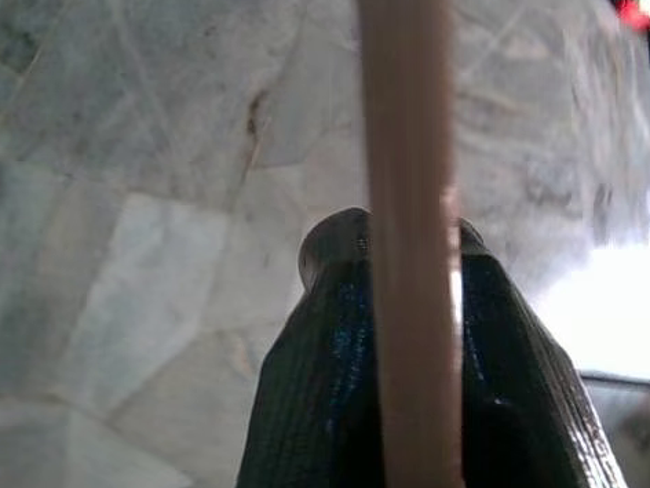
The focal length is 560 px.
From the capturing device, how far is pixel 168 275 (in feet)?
2.572

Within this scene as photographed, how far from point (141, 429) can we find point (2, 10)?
1.826 feet

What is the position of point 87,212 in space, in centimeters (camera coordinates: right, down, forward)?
(-30.5, -4.0, 73.1)

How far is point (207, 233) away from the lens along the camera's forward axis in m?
0.821

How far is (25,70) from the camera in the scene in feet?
2.313

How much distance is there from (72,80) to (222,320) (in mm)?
382

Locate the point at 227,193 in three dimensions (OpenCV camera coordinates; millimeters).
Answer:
(-145, -76, 844)

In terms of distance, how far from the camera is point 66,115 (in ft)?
2.387

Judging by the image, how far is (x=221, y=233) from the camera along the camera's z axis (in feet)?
2.733

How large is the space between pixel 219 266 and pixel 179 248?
0.211ft

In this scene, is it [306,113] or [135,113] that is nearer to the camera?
[135,113]

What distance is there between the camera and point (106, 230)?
2.436ft

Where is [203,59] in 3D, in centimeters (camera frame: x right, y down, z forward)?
(-18.4, -27.8, 84.2)

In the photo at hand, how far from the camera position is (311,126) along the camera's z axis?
939 mm

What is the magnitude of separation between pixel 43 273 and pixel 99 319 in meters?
0.088

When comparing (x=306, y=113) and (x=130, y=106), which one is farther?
(x=306, y=113)

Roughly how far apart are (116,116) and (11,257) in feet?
0.740

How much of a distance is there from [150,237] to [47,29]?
0.299m

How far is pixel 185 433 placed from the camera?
2.561ft

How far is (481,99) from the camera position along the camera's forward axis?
1.224 m

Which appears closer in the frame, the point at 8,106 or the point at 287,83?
the point at 8,106
